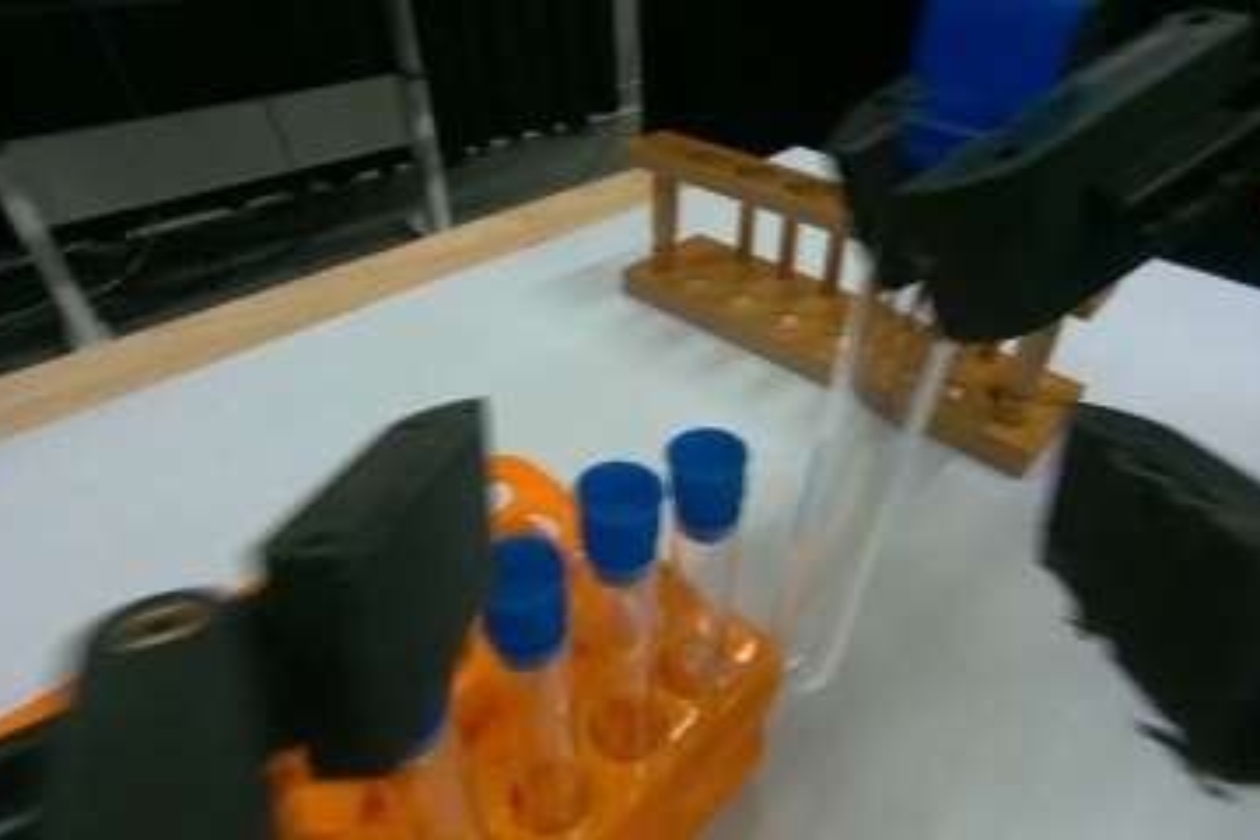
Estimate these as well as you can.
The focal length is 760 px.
- the blue cap @ (621, 488) width across: 1.3cm.
- object length the blue cap @ (621, 488): 2.2cm.
- depth reading for the blue cap @ (621, 488): 13.7cm.
- lens-to-blue-capped test tube @ (708, 449) distance: 15.0cm.
